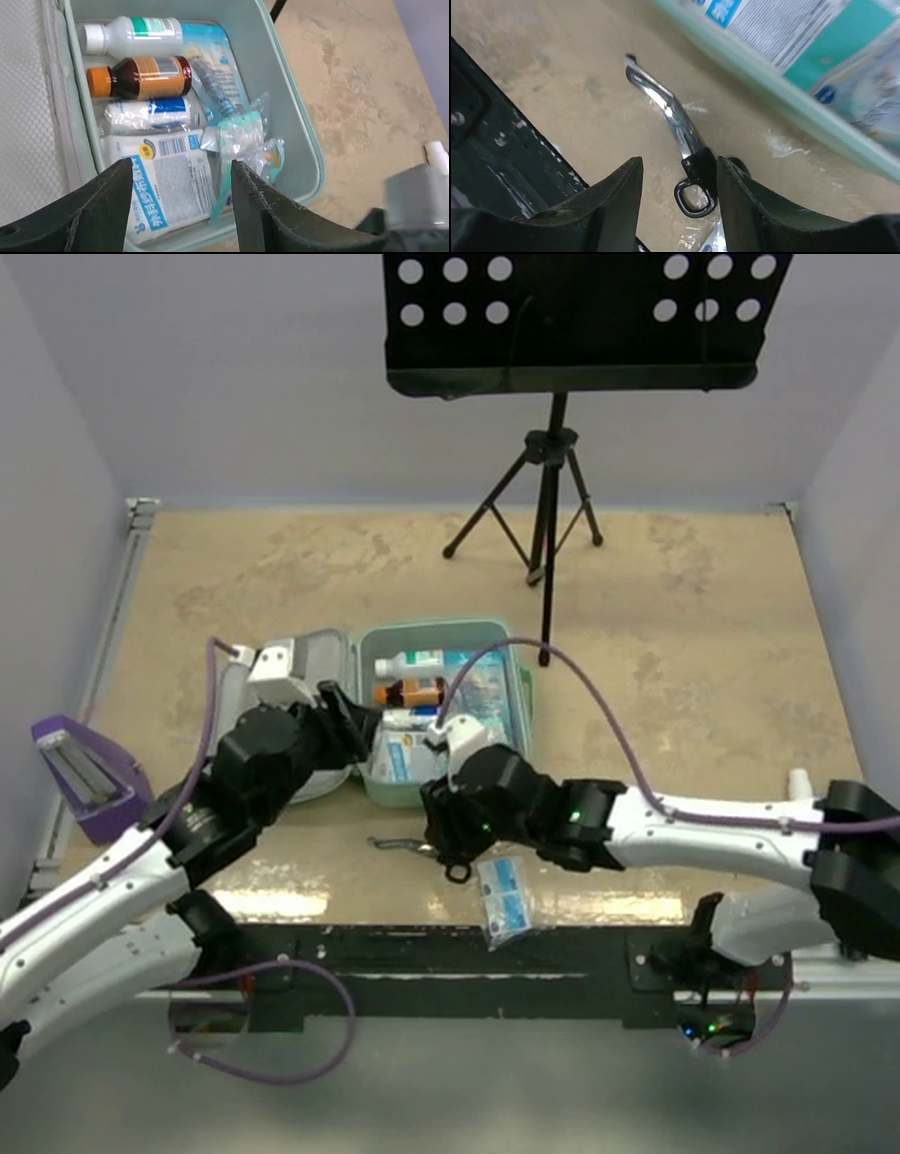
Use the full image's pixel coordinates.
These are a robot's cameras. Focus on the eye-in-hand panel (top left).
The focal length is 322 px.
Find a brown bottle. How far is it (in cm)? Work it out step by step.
Position in the image: (140, 76)
Endpoints: (138, 58), (140, 100)
Size in pixels = √((140 - 138)² + (100 - 58)²) = 42 px
Real size ≈ 4.1 cm
Depth = focal length · real size / size in pixels = 322 · 4.1 / 42 = 31.4 cm
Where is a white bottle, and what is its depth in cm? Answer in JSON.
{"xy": [136, 34], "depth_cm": 31.8}
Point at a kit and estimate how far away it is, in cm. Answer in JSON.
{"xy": [296, 112], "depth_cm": 34.5}
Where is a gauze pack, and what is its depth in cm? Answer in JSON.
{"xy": [169, 190], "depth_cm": 30.8}
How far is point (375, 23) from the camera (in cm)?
64.9
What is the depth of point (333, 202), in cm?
43.6
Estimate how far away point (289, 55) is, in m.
0.490
